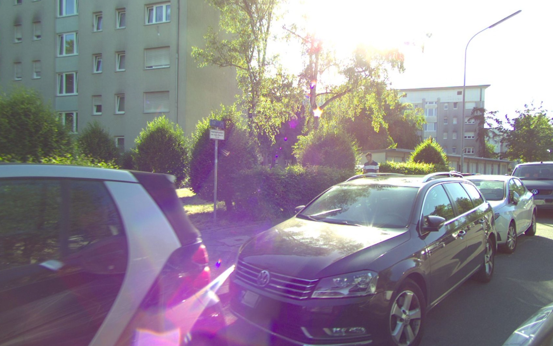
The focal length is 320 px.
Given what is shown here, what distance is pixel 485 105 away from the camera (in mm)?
55432

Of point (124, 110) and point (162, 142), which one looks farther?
point (124, 110)

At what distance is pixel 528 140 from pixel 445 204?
55.1m

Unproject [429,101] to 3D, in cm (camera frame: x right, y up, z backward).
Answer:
(2874, 1288, -6184)

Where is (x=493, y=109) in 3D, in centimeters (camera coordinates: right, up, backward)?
(3537, 994, -5408)

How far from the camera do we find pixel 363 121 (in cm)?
3015

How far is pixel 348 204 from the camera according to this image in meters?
4.91

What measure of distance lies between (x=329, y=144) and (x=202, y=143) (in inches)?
202

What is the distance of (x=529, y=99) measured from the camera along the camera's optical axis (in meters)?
44.6

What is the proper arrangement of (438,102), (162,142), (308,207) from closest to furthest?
(308,207) → (162,142) → (438,102)

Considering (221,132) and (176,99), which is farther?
(176,99)

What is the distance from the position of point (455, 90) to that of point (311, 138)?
5923 centimetres

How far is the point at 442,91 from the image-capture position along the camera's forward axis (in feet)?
200

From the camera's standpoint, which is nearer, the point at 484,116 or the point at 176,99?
the point at 176,99

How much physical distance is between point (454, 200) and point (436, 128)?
64544 mm

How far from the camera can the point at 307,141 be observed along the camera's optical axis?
12.3 metres

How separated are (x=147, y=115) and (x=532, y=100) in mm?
49119

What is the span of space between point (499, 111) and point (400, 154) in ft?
133

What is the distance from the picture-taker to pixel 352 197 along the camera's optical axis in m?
4.85

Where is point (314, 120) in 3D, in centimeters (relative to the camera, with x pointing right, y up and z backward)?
(236, 322, -2057)

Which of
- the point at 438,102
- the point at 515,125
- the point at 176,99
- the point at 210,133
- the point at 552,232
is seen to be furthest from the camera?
the point at 438,102

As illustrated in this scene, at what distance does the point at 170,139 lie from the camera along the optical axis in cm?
1286

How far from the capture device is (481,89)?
5945 centimetres
